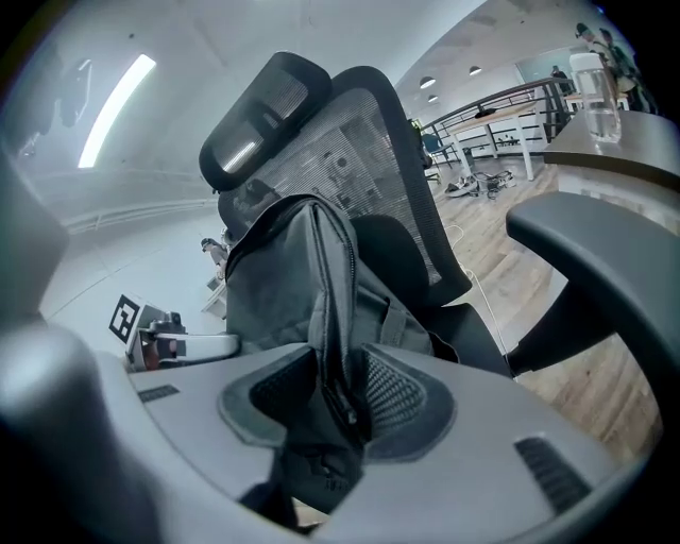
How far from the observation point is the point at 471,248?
104.0cm

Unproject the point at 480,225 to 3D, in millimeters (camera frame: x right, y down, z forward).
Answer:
(1219, -359, 1118)

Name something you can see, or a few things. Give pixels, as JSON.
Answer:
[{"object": "mesh backrest", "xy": [368, 138]}]

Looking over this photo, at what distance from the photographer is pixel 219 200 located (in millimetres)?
378

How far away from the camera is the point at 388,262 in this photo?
13.41 inches

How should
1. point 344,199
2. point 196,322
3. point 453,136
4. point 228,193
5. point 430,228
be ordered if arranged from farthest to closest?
1. point 196,322
2. point 453,136
3. point 228,193
4. point 344,199
5. point 430,228

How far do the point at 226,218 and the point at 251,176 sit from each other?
152mm

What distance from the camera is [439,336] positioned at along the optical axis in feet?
1.070

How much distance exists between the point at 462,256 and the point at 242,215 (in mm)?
1358

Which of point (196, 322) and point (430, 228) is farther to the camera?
point (196, 322)

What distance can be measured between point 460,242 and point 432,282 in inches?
46.18

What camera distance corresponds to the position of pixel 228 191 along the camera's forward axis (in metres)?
0.361

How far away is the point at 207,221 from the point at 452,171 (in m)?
5.854

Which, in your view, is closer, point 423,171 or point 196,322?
point 423,171

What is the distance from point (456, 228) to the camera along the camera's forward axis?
130.7 centimetres

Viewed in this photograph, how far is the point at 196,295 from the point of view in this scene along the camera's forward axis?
7.724ft

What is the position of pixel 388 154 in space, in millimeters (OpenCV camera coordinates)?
(87, -205, 253)

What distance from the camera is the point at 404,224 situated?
29.5cm
